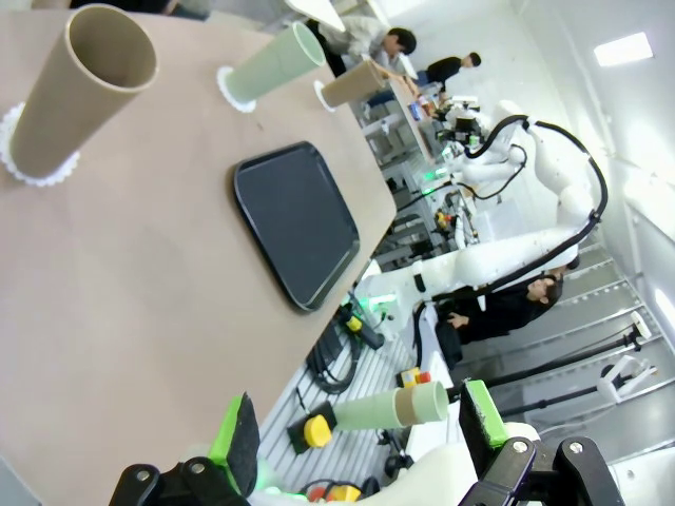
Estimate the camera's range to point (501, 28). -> The scene depth at point (501, 28) is 406.8 centimetres.
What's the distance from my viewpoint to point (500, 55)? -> The camera sees point (500, 55) at a depth of 423.4 centimetres.
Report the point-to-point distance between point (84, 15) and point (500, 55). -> Point (84, 15) and point (500, 55) sit about 527.3 centimetres from each other.
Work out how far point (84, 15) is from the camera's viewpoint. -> The z-distance from the camera to point (84, 15) is 19.8 centimetres.
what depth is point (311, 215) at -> Relative to the camera, point (311, 215) sits at a depth of 71.9 centimetres.
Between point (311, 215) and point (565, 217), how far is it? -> The distance separating point (565, 217) and point (311, 215) is roughly 72.3 centimetres.
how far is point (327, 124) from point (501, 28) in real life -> Point (501, 28) and point (327, 124) sit about 463.1 centimetres from each other.
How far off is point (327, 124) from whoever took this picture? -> The camera sees point (327, 124) at a depth of 94.6 centimetres.
